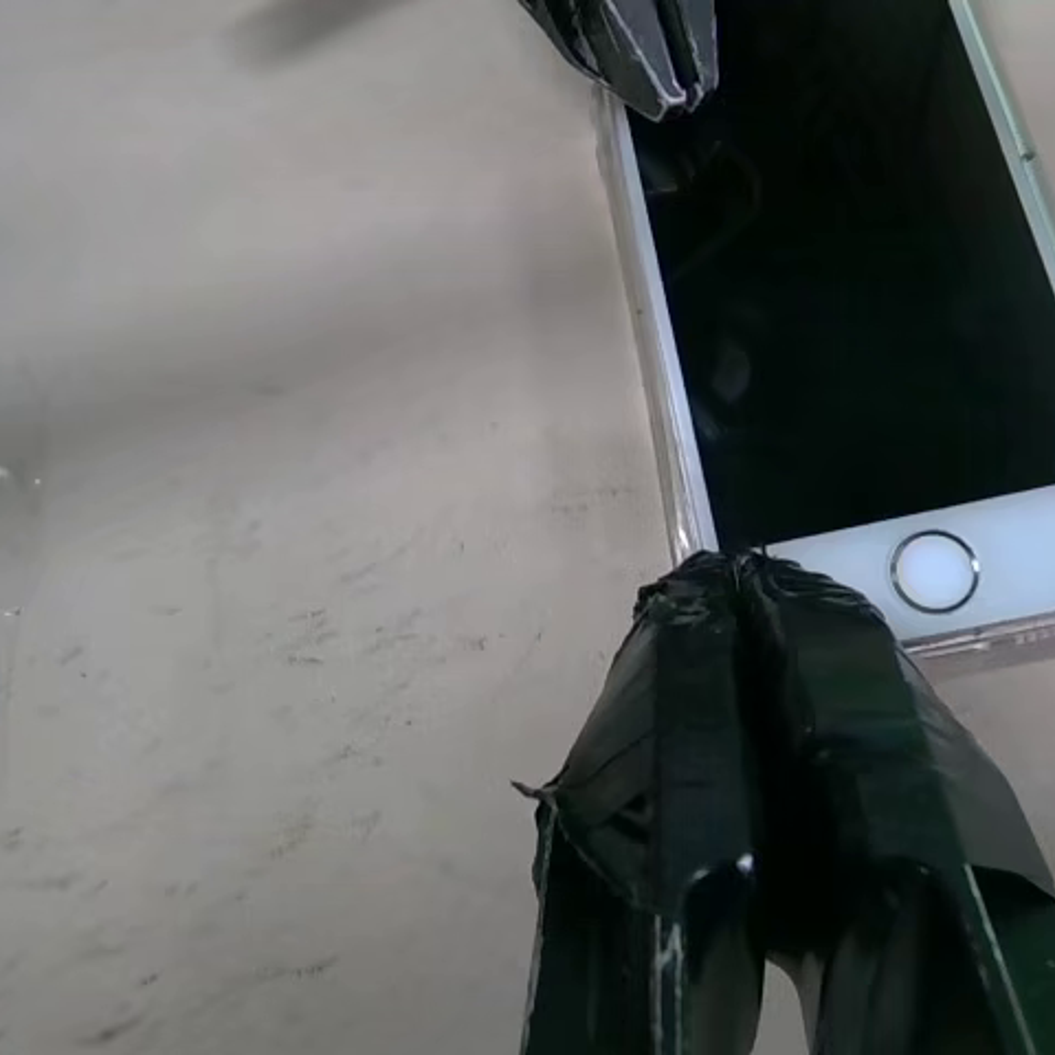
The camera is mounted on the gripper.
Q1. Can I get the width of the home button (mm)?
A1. 10 mm

